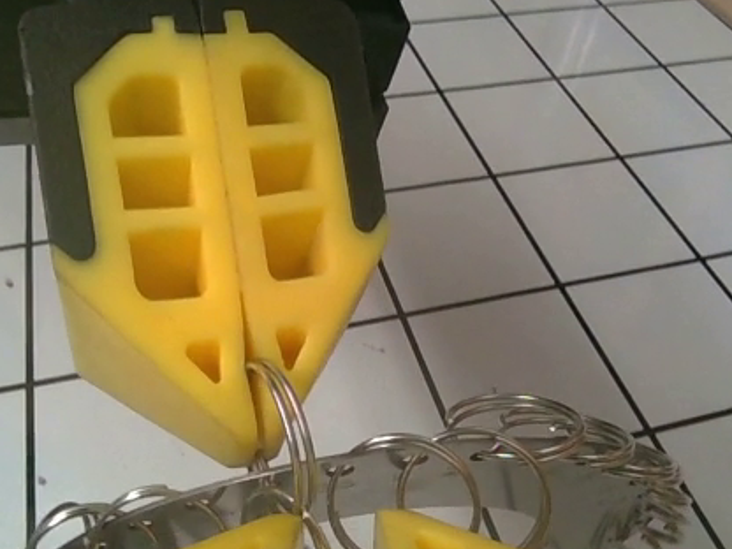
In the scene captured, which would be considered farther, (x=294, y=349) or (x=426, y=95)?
(x=426, y=95)

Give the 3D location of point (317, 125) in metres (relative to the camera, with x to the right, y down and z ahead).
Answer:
(-0.008, -0.023, 0.110)

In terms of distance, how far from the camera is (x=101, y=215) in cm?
9.5

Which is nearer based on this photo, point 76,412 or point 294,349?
point 294,349

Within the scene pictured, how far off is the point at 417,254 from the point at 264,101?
1.034 feet

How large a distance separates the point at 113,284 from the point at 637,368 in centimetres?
34.8

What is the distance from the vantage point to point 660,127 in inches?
21.10

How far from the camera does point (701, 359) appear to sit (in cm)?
39.3

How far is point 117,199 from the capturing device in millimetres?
96

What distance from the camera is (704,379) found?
38.5cm

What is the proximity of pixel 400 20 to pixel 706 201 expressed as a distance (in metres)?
0.39

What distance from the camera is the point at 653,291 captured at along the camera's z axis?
424 millimetres

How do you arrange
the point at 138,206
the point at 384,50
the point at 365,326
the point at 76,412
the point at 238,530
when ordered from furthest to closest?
the point at 365,326
the point at 76,412
the point at 384,50
the point at 138,206
the point at 238,530

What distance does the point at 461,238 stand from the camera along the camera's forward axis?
1.437 ft

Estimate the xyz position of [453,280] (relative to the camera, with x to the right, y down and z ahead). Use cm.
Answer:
(5.1, 0.4, 41.4)

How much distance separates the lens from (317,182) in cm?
11.0

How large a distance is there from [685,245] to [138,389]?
1.394ft
